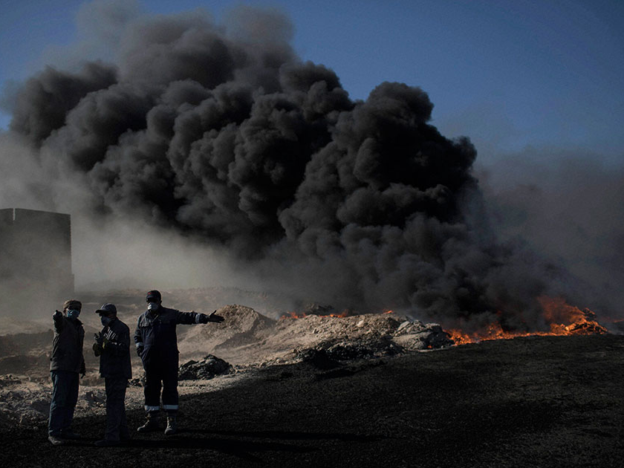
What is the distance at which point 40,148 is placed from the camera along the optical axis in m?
39.7

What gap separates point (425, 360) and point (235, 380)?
4280 millimetres

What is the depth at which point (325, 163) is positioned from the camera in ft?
91.9

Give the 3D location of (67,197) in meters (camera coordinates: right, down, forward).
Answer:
(-18.79, -2.77, 37.75)

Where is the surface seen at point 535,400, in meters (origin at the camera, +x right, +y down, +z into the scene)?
(3.22, 2.40, 7.34)

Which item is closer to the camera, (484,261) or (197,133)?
(484,261)

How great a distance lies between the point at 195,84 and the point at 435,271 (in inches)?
949

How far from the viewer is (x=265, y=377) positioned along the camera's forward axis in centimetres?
1017

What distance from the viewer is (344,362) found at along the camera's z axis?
38.7 ft

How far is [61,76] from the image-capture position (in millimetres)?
38894

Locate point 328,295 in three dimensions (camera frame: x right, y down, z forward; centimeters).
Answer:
(82, 304, 2487)

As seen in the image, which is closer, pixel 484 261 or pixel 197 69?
pixel 484 261

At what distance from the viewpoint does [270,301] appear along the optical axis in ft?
85.6

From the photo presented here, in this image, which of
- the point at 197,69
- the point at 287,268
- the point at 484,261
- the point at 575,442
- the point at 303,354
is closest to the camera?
the point at 575,442

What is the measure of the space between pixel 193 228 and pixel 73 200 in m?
10.7

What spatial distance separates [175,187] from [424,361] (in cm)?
2731

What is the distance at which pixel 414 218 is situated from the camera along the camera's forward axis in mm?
23588

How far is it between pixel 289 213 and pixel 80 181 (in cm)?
1861

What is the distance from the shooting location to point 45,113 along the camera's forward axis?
38.8 meters

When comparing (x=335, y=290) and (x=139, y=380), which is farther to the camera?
(x=335, y=290)

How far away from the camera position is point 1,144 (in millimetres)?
40301

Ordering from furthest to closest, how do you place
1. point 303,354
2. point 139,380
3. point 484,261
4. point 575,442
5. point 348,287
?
point 348,287, point 484,261, point 303,354, point 139,380, point 575,442

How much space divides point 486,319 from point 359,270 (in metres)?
6.84
